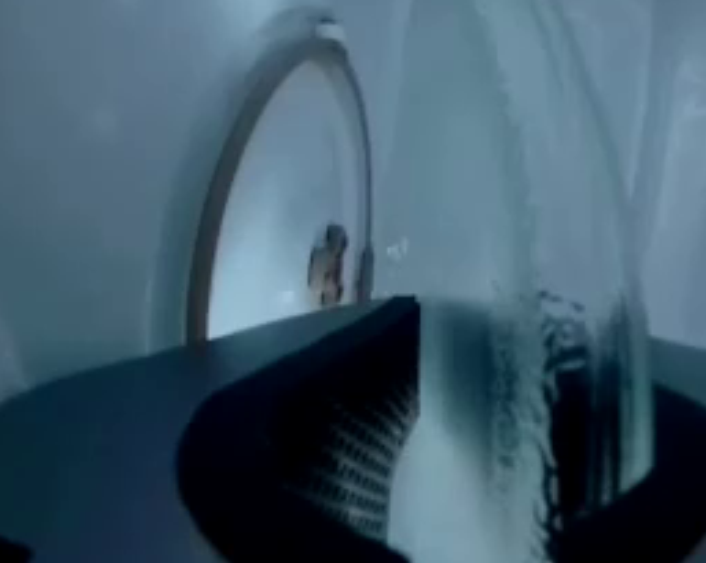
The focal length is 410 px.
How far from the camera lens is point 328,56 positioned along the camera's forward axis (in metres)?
0.131

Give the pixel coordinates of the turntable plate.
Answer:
(515,100)

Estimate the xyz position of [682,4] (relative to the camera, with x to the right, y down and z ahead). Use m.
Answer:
(0.173, -0.133, 0.139)

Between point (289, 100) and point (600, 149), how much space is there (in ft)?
0.664

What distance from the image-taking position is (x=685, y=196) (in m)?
0.190

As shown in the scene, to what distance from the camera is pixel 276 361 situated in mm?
87

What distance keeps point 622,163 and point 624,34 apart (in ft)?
0.278

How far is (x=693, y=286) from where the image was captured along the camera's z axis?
19.7 centimetres

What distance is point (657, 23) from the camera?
0.165 meters

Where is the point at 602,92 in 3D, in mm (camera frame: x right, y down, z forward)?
(149, -105, 201)

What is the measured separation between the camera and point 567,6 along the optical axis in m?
0.178

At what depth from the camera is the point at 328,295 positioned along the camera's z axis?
177 mm

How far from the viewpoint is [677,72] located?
0.166 metres

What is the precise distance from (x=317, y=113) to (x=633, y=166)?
21.0cm
